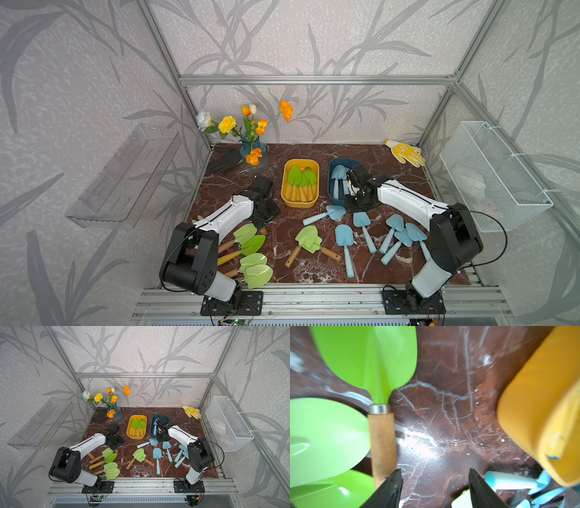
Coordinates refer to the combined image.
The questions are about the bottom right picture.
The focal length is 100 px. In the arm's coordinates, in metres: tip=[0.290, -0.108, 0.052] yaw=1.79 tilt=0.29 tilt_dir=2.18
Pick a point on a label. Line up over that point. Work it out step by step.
Label: at (555, 445)
Spot straight below the gripper: (425, 445)
Error right in the picture: about 0.164 m
Error up in the picture: about -0.001 m
Picture right, in the arm's axes = (cos(yaw), sin(yaw)) = (cos(1.79), sin(1.79)) = (-0.217, 0.976)
Picture up, in the arm's axes = (-sin(yaw), cos(yaw)) = (-0.976, -0.217)
Move = error right * picture right + error up * picture up = 0.164 * (-0.217, 0.976) + (-0.001) * (-0.976, -0.217) = (-0.035, 0.160) m
Goal = tip + move = (0.290, -0.108) + (-0.035, 0.160) = (0.255, 0.052) m
Distance to move = sqrt((-0.035)^2 + 0.160^2) = 0.164 m
Lined up before moving (within 0.02 m)? 0.164 >= 0.02, so no
